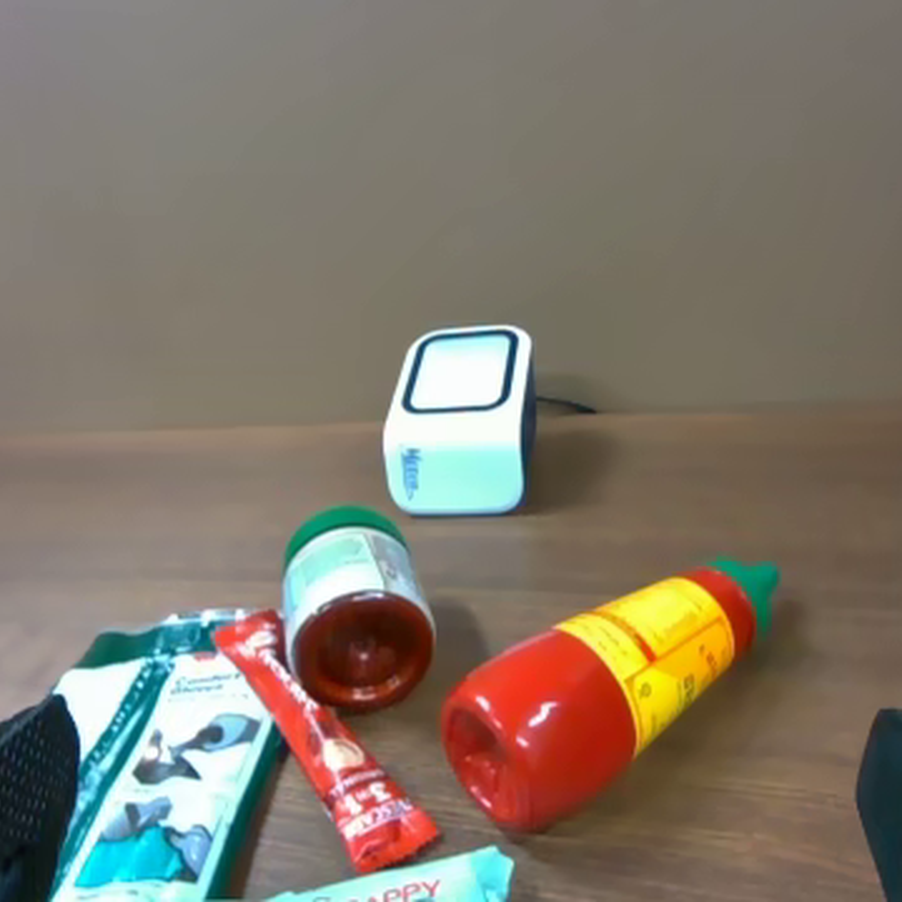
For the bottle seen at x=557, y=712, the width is 4.9 cm.
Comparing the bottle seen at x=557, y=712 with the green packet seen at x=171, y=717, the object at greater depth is the green packet.
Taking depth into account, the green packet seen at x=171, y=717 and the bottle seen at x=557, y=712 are 18.7 cm apart.
